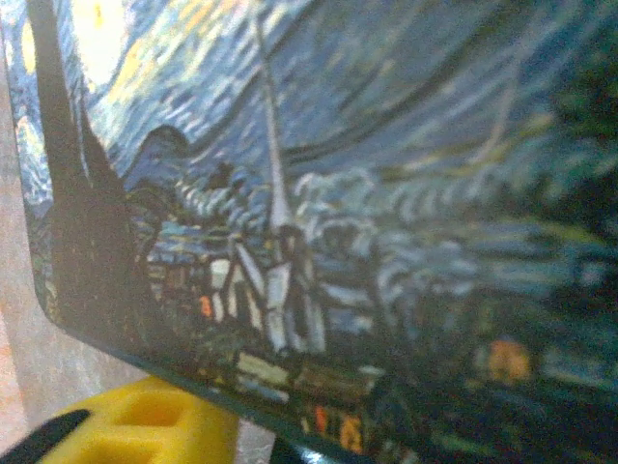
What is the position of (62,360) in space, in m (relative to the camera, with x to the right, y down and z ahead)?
(-0.234, 0.122, 0.349)

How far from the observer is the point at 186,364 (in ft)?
0.238

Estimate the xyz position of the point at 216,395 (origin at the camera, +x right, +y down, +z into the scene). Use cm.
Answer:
(-1.8, 3.0, 6.8)

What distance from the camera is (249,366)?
0.066 m

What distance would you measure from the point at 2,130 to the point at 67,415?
483 mm

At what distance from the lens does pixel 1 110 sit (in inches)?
15.97

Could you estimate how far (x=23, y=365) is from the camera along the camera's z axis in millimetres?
456

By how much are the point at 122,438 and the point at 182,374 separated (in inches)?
0.64

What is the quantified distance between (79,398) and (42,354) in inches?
4.14

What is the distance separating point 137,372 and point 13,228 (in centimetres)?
30.4

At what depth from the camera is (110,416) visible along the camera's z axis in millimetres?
63

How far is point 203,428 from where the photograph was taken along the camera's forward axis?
2.51 inches

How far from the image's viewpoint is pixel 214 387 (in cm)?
6.9

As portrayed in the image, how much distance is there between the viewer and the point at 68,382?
0.344 m

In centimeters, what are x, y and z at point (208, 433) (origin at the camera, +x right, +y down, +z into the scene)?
(-1.9, 3.6, 6.6)

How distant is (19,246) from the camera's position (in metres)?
0.412
